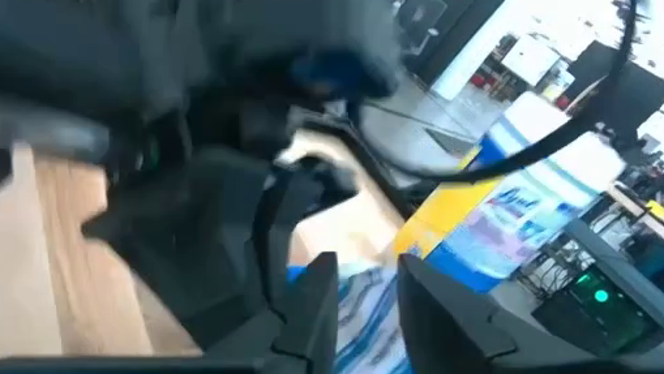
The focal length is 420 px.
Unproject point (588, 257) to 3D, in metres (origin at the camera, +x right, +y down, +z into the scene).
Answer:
(1.702, 0.468, 2.794)

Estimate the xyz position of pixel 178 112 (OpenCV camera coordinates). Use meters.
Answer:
(-0.046, -0.022, 0.127)

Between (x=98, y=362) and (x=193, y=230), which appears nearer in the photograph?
(x=98, y=362)

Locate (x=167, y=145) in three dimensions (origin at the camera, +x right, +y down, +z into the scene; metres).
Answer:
(-0.048, -0.012, 0.124)

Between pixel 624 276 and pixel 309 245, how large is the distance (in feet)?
9.140

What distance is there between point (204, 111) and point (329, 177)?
72 millimetres

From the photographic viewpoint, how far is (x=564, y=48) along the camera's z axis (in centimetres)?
421.9

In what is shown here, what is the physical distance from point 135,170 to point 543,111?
34.3 centimetres

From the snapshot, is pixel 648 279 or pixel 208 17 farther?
pixel 648 279

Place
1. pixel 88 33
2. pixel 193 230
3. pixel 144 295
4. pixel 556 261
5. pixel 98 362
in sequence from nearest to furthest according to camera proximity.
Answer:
pixel 98 362 < pixel 88 33 < pixel 193 230 < pixel 144 295 < pixel 556 261

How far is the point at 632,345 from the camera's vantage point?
7.597ft

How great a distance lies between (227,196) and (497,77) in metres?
5.041

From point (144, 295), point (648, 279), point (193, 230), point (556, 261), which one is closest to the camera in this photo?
point (193, 230)

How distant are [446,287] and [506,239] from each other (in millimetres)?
316

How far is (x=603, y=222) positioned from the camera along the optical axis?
304.2 cm

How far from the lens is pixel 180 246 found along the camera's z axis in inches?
5.17

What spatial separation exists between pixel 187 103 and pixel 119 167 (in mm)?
28

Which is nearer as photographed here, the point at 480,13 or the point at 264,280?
the point at 264,280

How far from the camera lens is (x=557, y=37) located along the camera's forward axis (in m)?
4.225

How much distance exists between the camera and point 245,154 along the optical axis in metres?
0.151

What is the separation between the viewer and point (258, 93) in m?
0.151

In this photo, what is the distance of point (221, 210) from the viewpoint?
0.129 metres

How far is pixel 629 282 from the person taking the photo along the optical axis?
2.475m
